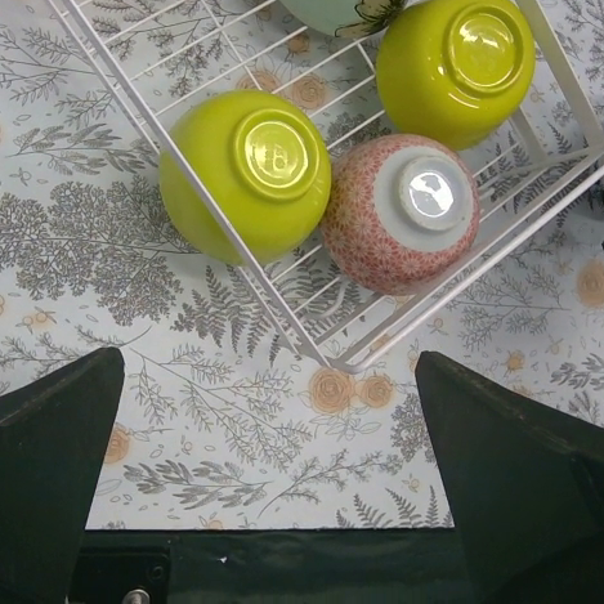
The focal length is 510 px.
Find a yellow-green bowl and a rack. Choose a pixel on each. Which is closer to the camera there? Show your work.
Yellow-green bowl: at (456, 56), depth ≈ 32.2 cm
Rack: at (522, 182), depth ≈ 45.9 cm
Depths: 32.2 < 45.9
Closer: yellow-green bowl
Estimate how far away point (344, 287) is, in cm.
40.9
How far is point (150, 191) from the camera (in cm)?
36.6
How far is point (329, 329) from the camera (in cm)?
40.6
